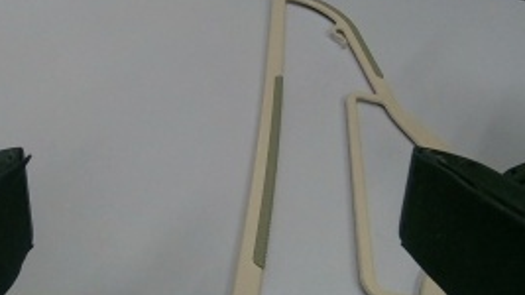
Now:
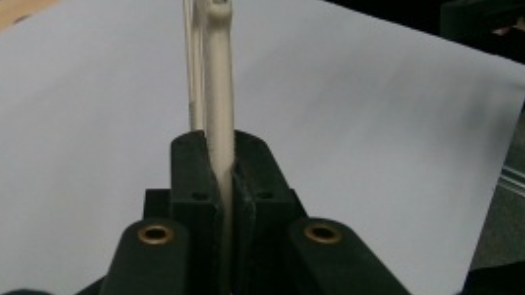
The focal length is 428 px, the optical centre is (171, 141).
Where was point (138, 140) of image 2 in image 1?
[175, 40]
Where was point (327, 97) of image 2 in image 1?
[389, 30]
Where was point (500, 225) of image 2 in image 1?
hidden
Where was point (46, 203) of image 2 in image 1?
[62, 83]
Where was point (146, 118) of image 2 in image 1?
[185, 23]
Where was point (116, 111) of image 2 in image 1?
[151, 12]
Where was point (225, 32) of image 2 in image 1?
moved
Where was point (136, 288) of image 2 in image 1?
on the gripper
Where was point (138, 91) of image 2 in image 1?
out of view
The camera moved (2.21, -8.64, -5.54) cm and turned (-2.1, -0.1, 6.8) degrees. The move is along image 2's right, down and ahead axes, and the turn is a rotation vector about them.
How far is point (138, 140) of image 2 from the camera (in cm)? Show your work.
Same point in image 1: (175, 40)
Lens distortion: small
Corrected for the turn = (175, 40) rotated by (2.1, 0.1, -6.8) degrees = (163, 24)
Shift in y = 24 − 140 = -116 px
Pixels from centre = 24 − 141 = -117 px
Depth = (focal length × move down − pixels from centre × move ahead) / shift = (428 × (-8.64) − (-117) × (-5.54)) / (-116) = (-3697.92 − 648.18) / (-116) = -4346.1 / (-116) = 37.5 cm
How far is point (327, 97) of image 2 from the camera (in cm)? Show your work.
Same point in image 1: (389, 30)
Lens distortion: small
Corrected for the turn = (389, 30) rotated by (2.1, 0.1, -6.8) degrees = (377, -12)
Shift in y = -12 − 97 = -109 px
Pixels from centre = -12 − 141 = -153 px
Depth = (focal length × move down − pixels from centre × move ahead) / shift = (428 × (-8.64) − (-153) × (-5.54)) / (-109) = (-3697.92 − 847.62) / (-109) = -4545.54 / (-109) = 41.7 cm
